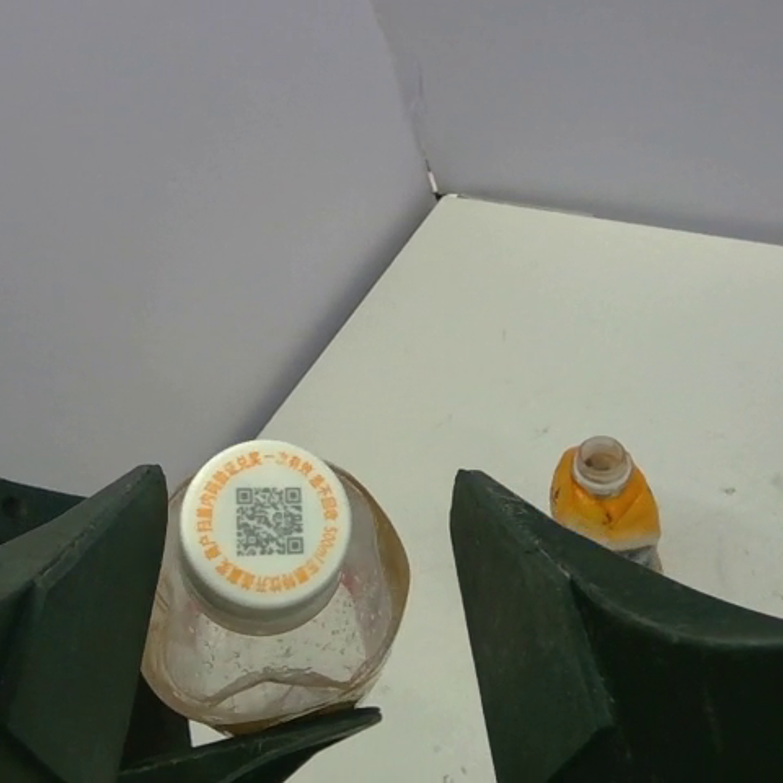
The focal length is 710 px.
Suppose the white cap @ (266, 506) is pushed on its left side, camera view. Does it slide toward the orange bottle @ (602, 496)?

yes

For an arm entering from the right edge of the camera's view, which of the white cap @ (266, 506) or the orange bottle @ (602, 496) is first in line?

the orange bottle

